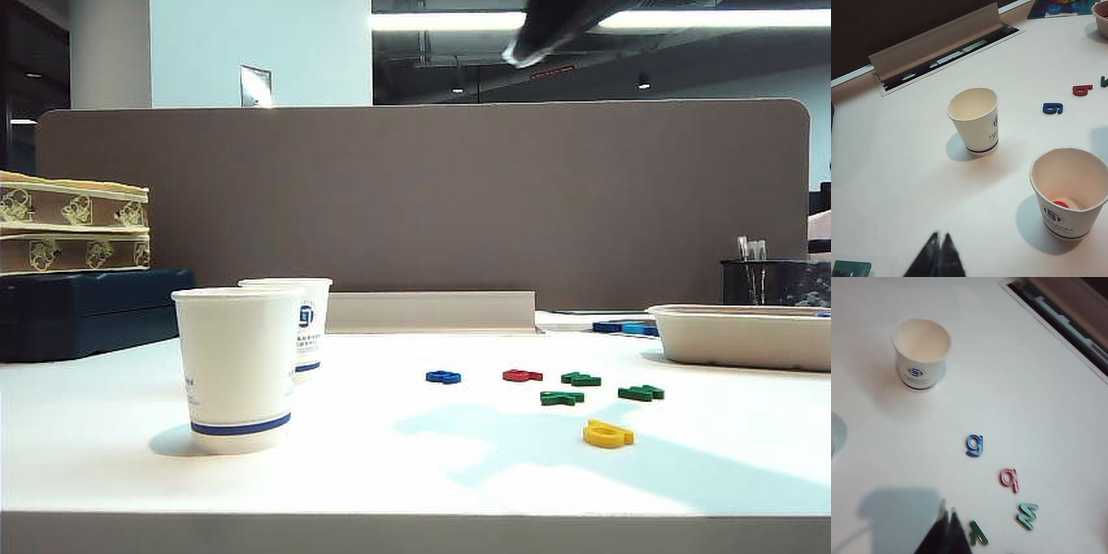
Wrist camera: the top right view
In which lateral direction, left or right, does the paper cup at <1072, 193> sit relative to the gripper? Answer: right
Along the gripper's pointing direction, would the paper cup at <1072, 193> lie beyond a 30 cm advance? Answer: nope
